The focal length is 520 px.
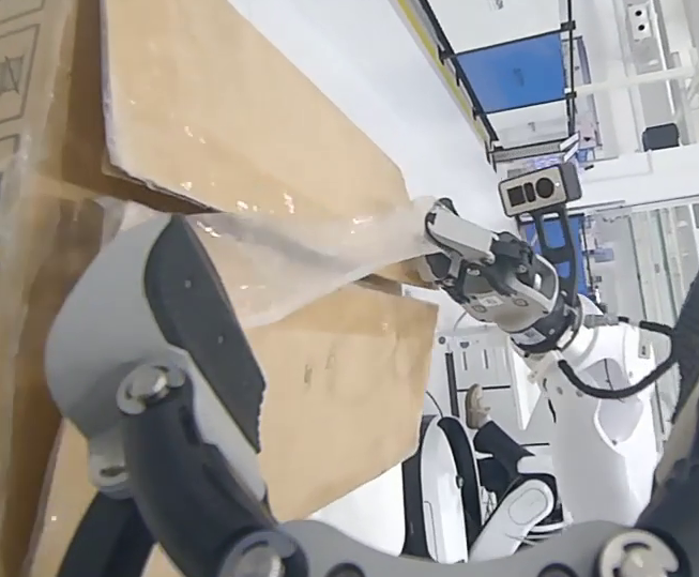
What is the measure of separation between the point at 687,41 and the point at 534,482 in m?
8.694

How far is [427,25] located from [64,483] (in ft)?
13.331

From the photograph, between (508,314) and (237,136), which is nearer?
(237,136)

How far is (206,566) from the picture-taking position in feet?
0.238

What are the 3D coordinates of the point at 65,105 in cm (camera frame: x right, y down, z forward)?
(-8.5, -5.5, 16.4)

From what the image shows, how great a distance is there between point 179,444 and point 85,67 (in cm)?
14.2

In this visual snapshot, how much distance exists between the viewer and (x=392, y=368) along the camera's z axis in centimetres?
38.1

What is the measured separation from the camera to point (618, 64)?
7.255 meters

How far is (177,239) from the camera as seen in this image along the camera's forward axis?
10.4 centimetres

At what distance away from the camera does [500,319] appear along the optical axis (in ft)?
1.280

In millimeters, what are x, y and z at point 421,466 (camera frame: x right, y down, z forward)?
(260, 636, 1883)

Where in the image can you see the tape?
[313,248]

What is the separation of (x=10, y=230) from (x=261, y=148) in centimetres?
12.0

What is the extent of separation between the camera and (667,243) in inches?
343.83

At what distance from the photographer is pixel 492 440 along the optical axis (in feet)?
8.105

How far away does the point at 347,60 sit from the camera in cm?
233.8

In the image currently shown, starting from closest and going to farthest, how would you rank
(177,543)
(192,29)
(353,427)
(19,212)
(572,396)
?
1. (177,543)
2. (19,212)
3. (192,29)
4. (353,427)
5. (572,396)

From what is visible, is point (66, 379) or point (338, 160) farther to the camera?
point (338, 160)
